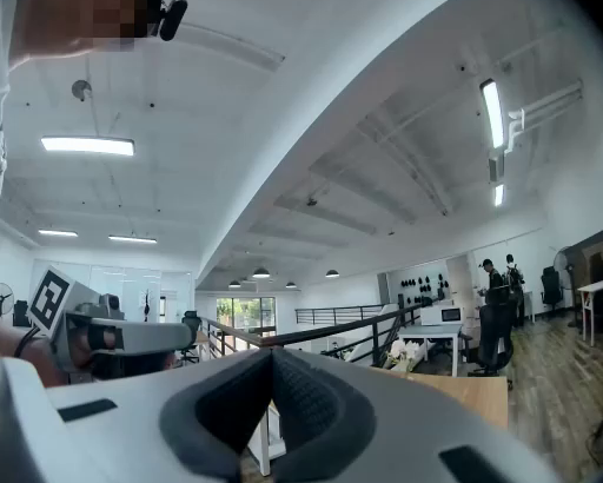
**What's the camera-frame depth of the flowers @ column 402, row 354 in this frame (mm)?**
It's roughly 640 mm from the lens.

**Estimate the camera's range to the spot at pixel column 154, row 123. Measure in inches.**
68 in or so.

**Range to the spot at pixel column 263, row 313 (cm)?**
Roughly 680 cm.

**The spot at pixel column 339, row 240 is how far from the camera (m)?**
It's about 6.93 m away.

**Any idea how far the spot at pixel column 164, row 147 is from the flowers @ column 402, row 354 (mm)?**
3565 mm

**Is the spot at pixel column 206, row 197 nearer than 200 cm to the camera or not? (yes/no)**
No.

